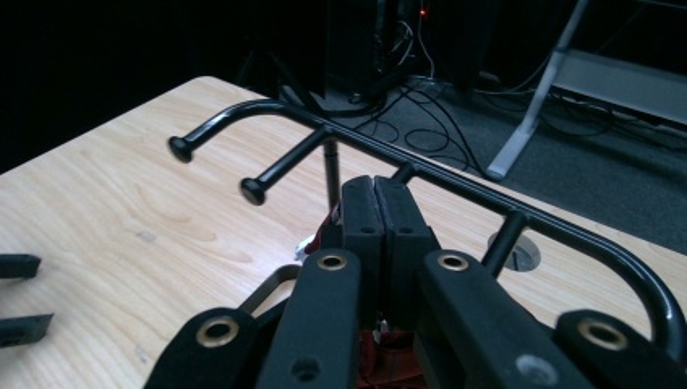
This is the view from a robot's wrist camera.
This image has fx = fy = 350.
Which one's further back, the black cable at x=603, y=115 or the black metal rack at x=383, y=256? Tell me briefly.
Farther: the black cable
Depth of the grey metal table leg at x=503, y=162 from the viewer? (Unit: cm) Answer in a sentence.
That's 136.6cm.
